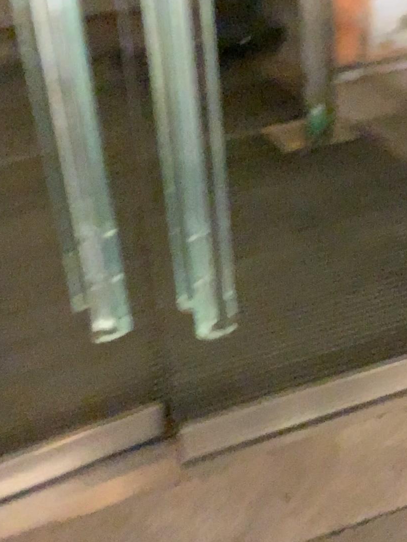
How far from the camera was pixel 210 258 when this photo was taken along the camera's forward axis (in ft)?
6.40

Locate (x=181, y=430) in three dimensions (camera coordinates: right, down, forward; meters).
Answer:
(-0.06, 0.43, 2.18)

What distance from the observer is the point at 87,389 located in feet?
8.16

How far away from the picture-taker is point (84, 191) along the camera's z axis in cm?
187

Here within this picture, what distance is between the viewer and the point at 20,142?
4.54 metres

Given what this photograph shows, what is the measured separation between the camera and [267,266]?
120 inches

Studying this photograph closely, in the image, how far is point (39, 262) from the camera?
3245 mm

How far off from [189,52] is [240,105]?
309cm

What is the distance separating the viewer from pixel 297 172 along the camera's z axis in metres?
3.82

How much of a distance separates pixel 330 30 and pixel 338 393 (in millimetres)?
3164

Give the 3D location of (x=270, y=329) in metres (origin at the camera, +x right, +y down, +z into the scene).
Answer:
(0.23, 0.20, 2.68)

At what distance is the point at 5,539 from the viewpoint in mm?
1981

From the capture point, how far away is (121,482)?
6.88 ft

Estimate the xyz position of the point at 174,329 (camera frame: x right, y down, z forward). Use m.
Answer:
(-0.10, 0.19, 2.68)
